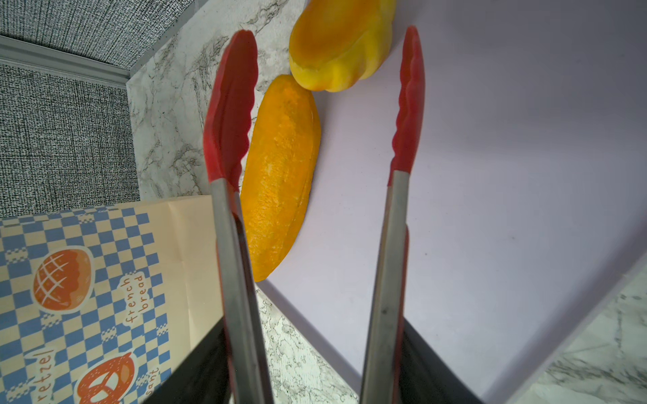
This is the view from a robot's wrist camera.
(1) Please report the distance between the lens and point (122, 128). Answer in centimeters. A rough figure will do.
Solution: 62 centimeters
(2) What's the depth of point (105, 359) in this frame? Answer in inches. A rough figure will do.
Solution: 9 inches
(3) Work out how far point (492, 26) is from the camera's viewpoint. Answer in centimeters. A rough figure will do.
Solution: 14 centimeters
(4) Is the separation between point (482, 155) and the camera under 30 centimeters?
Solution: yes
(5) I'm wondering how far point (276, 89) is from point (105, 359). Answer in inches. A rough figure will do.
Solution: 12 inches
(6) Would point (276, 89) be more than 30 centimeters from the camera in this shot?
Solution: no
